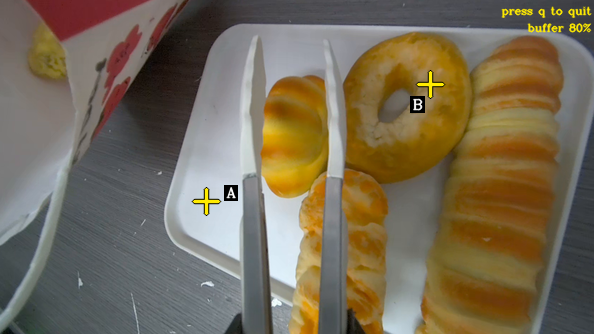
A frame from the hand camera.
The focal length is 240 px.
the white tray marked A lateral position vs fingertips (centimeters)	left by 9
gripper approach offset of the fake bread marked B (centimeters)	10
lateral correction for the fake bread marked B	right
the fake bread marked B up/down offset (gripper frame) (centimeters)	up by 7
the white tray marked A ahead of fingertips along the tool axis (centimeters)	15
